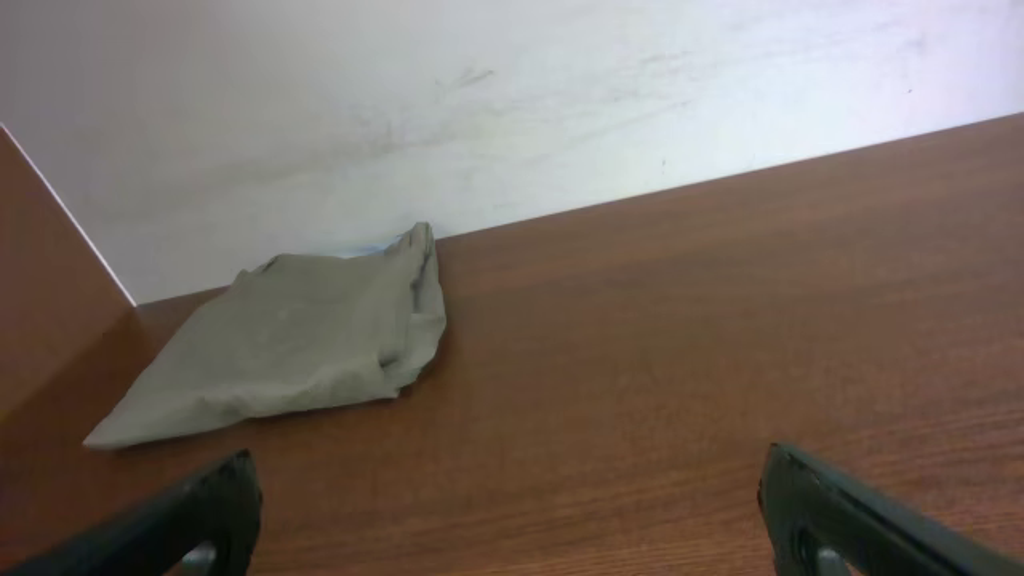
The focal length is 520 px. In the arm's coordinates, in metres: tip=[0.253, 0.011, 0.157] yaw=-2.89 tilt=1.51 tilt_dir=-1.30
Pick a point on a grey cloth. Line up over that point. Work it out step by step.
Grey cloth: pixel (314, 338)
Spot straight below the gripper: below the image
Gap right in the image ≈ -0.218 m
Gap up in the image ≈ 0.311 m
Image right, in the arm's axes = (cos(yaw), sin(yaw)) = (cos(-2.89), sin(-2.89)) = (-0.969, -0.249)
Image up, in the arm's axes = (-sin(yaw), cos(yaw)) = (0.249, -0.969)
Move = gap right × image right + gap up × image up = -0.218 × (-0.969, -0.249) + 0.311 × (0.249, -0.969) = (0.289, -0.247) m
Goal = tip + move = (0.253, 0.011) + (0.289, -0.247) = (0.542, -0.236) m
Length of the move = √(0.289² + (-0.247)²) = 0.380 m
Lined up already (within 0.02 m)? 0.380 ≥ 0.02, so no
